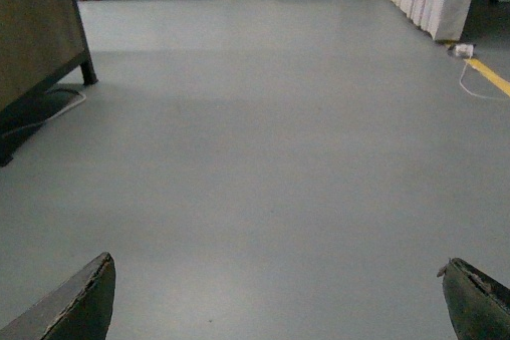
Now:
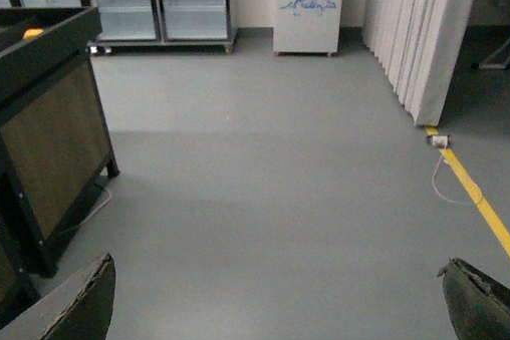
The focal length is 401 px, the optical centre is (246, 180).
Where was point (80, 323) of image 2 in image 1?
on the gripper
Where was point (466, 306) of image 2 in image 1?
on the gripper
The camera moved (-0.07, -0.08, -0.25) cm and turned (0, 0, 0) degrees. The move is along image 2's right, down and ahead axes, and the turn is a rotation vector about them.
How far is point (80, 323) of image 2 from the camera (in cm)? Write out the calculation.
In image 1: it moves with the camera, so can't triangulate
Estimated depth: about 8.1 cm
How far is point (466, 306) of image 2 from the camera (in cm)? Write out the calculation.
In image 1: it moves with the camera, so can't triangulate
Estimated depth: about 9.1 cm
